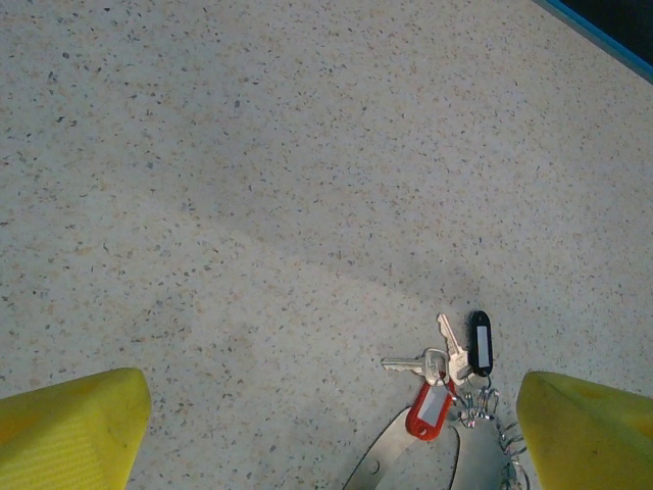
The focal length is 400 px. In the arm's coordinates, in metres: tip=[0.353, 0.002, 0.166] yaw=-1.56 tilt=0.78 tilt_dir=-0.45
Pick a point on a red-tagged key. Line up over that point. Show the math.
Red-tagged key: pixel (427, 415)
Where the gripper would land: (226, 353)
Gap right in the picture ~ 0.137 m
Gap up in the picture ~ -0.043 m
Picture right, in the arm's axes = (cos(yaw), sin(yaw)) = (cos(-1.56), sin(-1.56)) = (0.011, -1.000)
Picture up, in the arm's axes = (-sin(yaw), cos(yaw)) = (1.000, 0.011)
Move = gap right * picture right + gap up * picture up = 0.137 * (0.011, -1.000) + (-0.043) * (1.000, 0.011) = (-0.041, -0.137) m
New position = tip + move = (0.353, 0.002) + (-0.041, -0.137) = (0.312, -0.135) m
Length of the move = sqrt((-0.041)**2 + (-0.137)**2) = 0.143 m
Lined up to begin with (within 0.02 m)? 0.143 >= 0.02, so no
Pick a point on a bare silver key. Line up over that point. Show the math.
Bare silver key: pixel (424, 366)
Where the gripper would land: (226, 353)
Gap right in the picture ~ 0.137 m
Gap up in the picture ~ -0.011 m
Picture right, in the arm's axes = (cos(yaw), sin(yaw)) = (cos(-1.56), sin(-1.56)) = (0.011, -1.000)
Picture up, in the arm's axes = (-sin(yaw), cos(yaw)) = (1.000, 0.011)
Move = gap right * picture right + gap up * picture up = 0.137 * (0.011, -1.000) + (-0.011) * (1.000, 0.011) = (-0.009, -0.137) m
New position = tip + move = (0.353, 0.002) + (-0.009, -0.137) = (0.344, -0.135) m
Length of the move = sqrt((-0.009)**2 + (-0.137)**2) = 0.137 m
Lined up to begin with (within 0.02 m)? 0.137 >= 0.02, so no
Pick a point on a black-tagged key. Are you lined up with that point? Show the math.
Black-tagged key: pixel (482, 332)
Where the gripper would land: (226, 353)
Gap right in the picture ~ 0.188 m
Gap up in the picture ~ 0.013 m
Picture right, in the arm's axes = (cos(yaw), sin(yaw)) = (cos(-1.56), sin(-1.56)) = (0.011, -1.000)
Picture up, in the arm's axes = (-sin(yaw), cos(yaw)) = (1.000, 0.011)
Move = gap right * picture right + gap up * picture up = 0.188 * (0.011, -1.000) + 0.013 * (1.000, 0.011) = (0.015, -0.188) m
New position = tip + move = (0.353, 0.002) + (0.015, -0.188) = (0.368, -0.186) m
Length of the move = sqrt(0.015**2 + (-0.188)**2) = 0.189 m
Lined up (within 0.02 m)? 0.189 >= 0.02, so no
